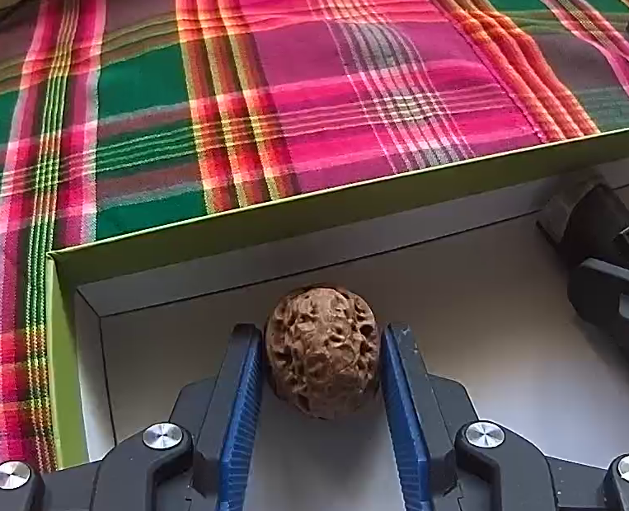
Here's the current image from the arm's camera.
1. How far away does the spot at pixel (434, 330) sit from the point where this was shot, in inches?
5.4 inches.
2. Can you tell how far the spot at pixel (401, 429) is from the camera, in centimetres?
9.2 centimetres.
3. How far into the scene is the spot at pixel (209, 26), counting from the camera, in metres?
0.201 metres.
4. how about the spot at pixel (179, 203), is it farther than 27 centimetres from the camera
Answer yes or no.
No.
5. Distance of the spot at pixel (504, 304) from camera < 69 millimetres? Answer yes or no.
No.
